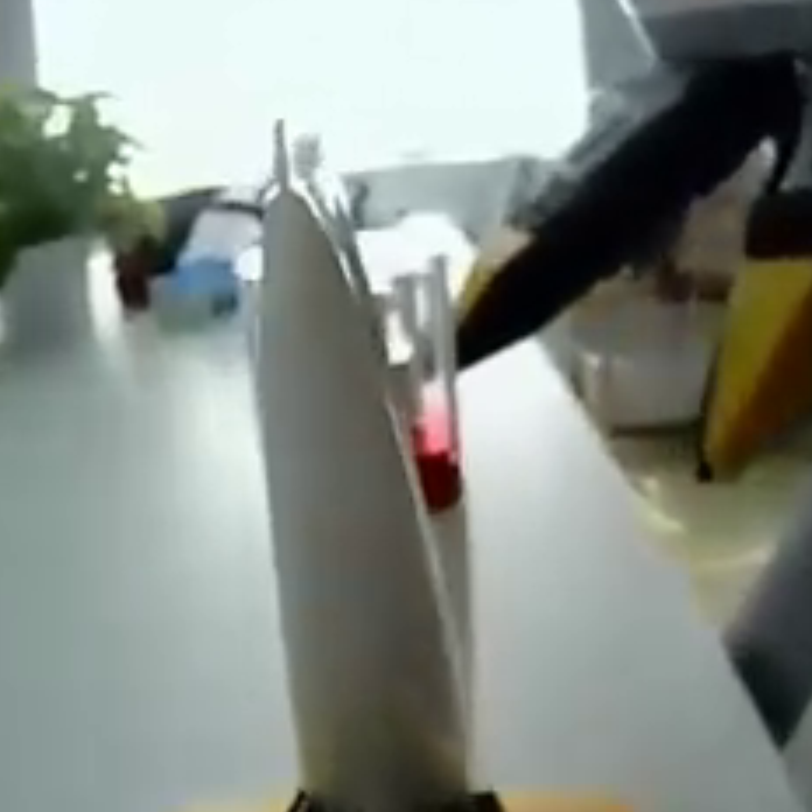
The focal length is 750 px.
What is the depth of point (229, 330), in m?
0.81
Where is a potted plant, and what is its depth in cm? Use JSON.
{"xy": [19, 211], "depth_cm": 82.1}
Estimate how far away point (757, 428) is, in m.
0.14
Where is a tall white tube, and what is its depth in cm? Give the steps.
Pixel: (348, 561)
Opposite edges: (280, 605), (440, 585)
Apparent size = √((440 − 280)² + (605 − 585)²) = 161 px
Physical size ≈ 2.0 cm
Distance = focal length × physical size ÷ apparent size = 750 × 2.0 ÷ 161 = 9.3 cm
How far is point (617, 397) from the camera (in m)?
2.18
